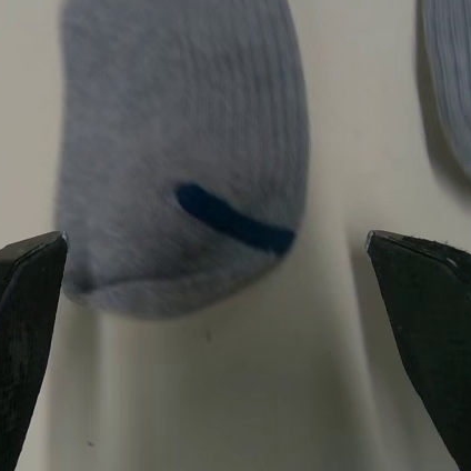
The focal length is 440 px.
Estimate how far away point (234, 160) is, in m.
0.114
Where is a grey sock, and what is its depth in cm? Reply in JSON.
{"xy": [186, 131], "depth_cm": 11.8}
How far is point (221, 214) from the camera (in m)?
0.112
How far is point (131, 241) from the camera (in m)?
0.118
